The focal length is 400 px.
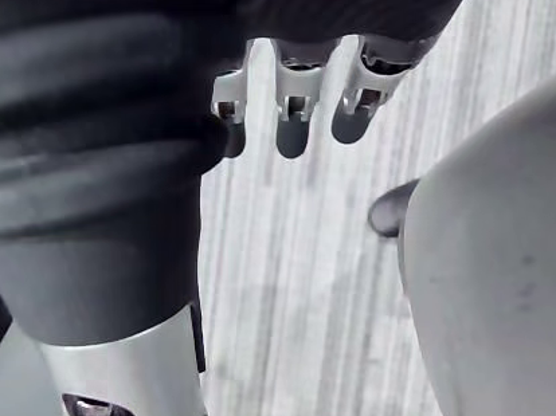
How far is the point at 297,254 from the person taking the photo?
62.0 centimetres

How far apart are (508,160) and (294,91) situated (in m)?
0.080

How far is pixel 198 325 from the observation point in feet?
0.217

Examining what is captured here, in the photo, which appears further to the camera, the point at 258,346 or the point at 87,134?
the point at 258,346

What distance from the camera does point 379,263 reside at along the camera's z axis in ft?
1.919

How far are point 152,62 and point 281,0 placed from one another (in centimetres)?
3.3

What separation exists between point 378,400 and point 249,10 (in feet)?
1.963

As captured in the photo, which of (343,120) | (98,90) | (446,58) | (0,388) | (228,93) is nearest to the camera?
(98,90)

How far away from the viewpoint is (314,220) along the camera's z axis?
0.619 metres

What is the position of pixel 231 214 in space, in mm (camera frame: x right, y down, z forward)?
(-76, 10, 660)

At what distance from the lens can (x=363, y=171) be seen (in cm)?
60.7

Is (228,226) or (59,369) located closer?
(59,369)

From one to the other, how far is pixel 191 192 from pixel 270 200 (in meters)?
0.585

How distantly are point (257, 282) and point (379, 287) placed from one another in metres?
0.180

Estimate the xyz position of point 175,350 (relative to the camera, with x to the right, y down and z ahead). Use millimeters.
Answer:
(-16, 22, 60)

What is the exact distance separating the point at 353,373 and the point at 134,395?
1.885 feet

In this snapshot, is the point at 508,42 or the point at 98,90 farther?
the point at 508,42

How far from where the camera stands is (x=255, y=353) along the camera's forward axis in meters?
0.621

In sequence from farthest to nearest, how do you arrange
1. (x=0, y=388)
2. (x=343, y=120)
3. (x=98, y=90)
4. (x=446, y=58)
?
(x=446, y=58), (x=0, y=388), (x=343, y=120), (x=98, y=90)

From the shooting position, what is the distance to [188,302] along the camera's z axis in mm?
62

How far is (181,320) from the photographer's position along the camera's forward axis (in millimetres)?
61

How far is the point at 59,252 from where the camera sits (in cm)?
4.8

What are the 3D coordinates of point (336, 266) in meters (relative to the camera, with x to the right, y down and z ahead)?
(0.083, 0.085, 0.601)
